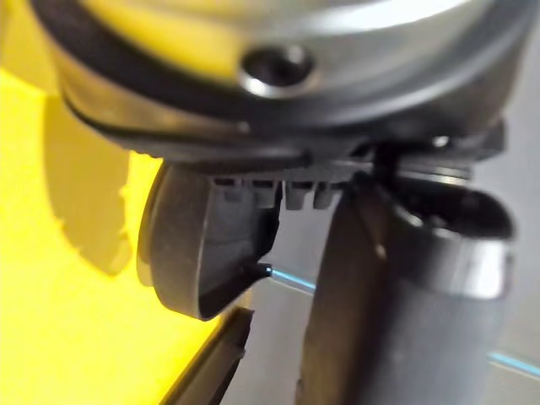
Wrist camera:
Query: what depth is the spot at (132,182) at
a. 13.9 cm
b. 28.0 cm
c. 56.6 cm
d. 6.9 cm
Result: a. 13.9 cm
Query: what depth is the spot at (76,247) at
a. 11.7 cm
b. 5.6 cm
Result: a. 11.7 cm
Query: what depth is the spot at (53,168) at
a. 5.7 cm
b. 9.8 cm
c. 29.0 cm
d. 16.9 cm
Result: b. 9.8 cm
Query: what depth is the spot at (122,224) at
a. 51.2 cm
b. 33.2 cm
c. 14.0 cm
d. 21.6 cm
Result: c. 14.0 cm
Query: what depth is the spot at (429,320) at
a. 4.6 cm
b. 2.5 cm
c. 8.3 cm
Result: a. 4.6 cm
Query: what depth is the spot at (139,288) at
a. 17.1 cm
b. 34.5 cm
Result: a. 17.1 cm
